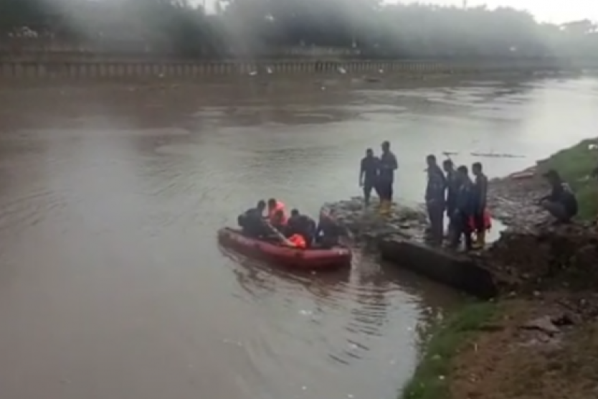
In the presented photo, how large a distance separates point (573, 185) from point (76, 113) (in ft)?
49.9

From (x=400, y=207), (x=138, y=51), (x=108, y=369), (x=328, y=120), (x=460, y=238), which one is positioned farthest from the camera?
(x=138, y=51)

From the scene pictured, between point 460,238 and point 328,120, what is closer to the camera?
point 460,238

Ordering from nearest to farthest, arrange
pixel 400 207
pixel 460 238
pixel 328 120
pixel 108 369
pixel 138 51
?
pixel 108 369 < pixel 460 238 < pixel 400 207 < pixel 328 120 < pixel 138 51

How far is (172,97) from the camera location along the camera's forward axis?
2766 cm

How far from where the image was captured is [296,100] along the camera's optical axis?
96.3 ft

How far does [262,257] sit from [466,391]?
3.86 meters

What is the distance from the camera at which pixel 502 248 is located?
7.17 m

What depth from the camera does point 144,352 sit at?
18.7 ft

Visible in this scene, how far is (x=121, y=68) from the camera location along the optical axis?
3025 centimetres

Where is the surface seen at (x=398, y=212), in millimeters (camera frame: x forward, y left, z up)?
(9867, -1318, -166)

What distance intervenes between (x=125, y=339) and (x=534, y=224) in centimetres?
542

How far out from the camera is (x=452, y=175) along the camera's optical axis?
8.20m

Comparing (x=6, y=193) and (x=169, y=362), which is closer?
(x=169, y=362)

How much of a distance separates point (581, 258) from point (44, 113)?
1829 cm

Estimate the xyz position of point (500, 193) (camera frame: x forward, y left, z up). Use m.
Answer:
(11.90, -3.24, 0.10)

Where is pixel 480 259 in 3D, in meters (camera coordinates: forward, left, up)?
(7.05, -1.73, -0.57)

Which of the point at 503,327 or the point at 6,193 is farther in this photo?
the point at 6,193

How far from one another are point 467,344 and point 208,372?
1854mm

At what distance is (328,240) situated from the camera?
8039 millimetres

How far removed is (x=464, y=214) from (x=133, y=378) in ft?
12.9

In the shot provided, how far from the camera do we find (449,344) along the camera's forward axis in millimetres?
5410

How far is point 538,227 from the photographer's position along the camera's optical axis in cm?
813
